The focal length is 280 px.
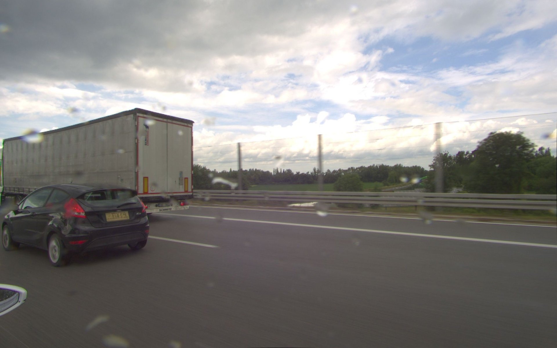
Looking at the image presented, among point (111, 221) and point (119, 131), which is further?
point (119, 131)

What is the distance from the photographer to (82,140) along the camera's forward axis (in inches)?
487

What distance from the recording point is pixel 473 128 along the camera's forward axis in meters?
12.5

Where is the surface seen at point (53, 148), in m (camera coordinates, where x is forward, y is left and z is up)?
(13.84, 10.97, 1.45)

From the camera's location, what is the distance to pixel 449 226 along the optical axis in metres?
9.38

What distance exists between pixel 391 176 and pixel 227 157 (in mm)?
11027

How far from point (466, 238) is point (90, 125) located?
14007 mm

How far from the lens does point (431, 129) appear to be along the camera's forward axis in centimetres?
1340

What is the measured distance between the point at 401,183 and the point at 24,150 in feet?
66.0

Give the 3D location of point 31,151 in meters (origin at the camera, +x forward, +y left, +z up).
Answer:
(15.14, 13.15, 1.41)

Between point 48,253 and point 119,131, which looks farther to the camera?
point 119,131

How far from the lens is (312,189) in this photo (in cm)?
1676

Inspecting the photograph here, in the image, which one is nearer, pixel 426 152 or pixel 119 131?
pixel 119 131

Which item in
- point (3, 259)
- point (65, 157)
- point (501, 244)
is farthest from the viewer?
point (65, 157)

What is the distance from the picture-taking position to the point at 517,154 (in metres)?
46.1

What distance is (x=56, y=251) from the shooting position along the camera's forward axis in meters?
5.14

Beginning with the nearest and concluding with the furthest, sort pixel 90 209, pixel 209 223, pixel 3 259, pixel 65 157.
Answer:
pixel 90 209
pixel 3 259
pixel 209 223
pixel 65 157

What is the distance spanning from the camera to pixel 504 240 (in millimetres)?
7240

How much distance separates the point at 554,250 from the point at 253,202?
1378 cm

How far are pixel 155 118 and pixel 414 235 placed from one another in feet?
28.9

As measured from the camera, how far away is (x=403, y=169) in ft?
45.9

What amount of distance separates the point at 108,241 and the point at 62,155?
11833 millimetres

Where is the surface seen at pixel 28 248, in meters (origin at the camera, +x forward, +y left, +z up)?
(5.74, 5.05, -1.33)
